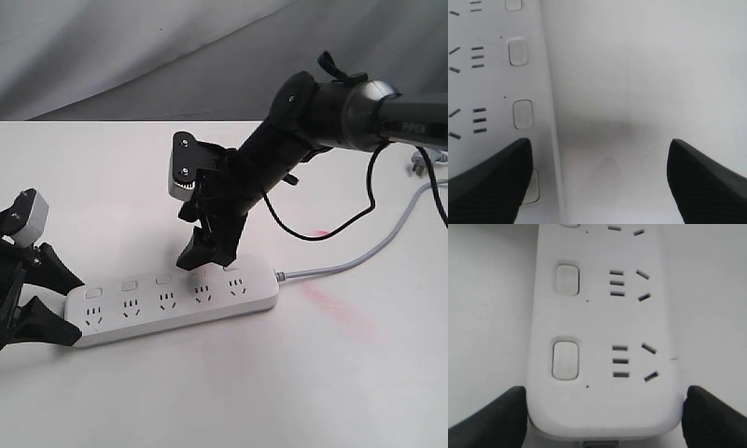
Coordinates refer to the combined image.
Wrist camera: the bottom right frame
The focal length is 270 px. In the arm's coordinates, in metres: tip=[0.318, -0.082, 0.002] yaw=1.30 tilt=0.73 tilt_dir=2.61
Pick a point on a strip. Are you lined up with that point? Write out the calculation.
Strip: pixel (605, 334)
Where the gripper would land if lowered straight down: (608, 416)
Gap right in the picture ≈ -0.005 m
Gap up in the picture ≈ 0.032 m
Picture right, in the arm's axes = (cos(yaw), sin(yaw)) = (cos(1.30), sin(1.30)) = (0.267, 0.964)
Picture up, in the arm's axes = (-sin(yaw), cos(yaw)) = (-0.964, 0.267)
Move = gap right × picture right + gap up × picture up = -0.005 × (0.267, 0.964) + 0.032 × (-0.964, 0.267) = (-0.032, 0.004) m
Goal = tip + move = (0.318, -0.082) + (-0.032, 0.004) = (0.286, -0.078) m
Length of the move = √((-0.032)² + 0.004²) = 0.032 m
Lined up (within 0.02 m)? 0.032 ≥ 0.02, so no
